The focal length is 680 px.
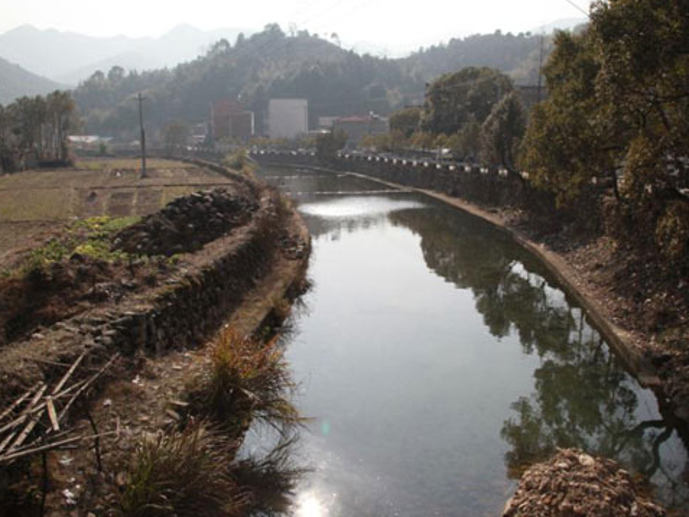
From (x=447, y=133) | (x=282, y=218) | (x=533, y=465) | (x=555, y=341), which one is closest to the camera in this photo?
(x=533, y=465)

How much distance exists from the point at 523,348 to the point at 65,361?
36.9 feet

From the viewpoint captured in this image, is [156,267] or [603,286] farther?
[603,286]

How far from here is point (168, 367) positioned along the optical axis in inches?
441

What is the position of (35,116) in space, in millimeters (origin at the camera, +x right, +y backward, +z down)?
(-32317, -71964, -14891)

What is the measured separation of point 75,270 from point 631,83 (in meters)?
11.8

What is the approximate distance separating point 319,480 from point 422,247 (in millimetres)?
21525

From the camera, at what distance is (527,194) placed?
106 feet

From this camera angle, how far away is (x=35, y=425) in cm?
693

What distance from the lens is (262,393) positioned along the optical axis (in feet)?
35.6

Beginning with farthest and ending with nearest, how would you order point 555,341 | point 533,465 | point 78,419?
point 555,341 → point 533,465 → point 78,419

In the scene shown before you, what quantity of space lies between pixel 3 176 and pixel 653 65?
170 ft

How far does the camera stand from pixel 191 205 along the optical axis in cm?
2398

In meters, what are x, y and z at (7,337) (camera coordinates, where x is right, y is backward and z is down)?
(-5.18, -10.65, 1.21)

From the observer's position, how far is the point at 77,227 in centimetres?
2486

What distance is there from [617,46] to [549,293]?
973 cm

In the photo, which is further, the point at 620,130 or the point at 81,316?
the point at 620,130

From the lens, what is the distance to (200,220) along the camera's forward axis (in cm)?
2310

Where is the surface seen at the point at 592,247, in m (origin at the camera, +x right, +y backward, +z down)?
(8.59, -23.44, -0.38)

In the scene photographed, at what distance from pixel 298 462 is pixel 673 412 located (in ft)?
22.3

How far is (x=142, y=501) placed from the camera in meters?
6.96

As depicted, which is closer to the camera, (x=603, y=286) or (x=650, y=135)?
(x=650, y=135)

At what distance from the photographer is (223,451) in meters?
9.03
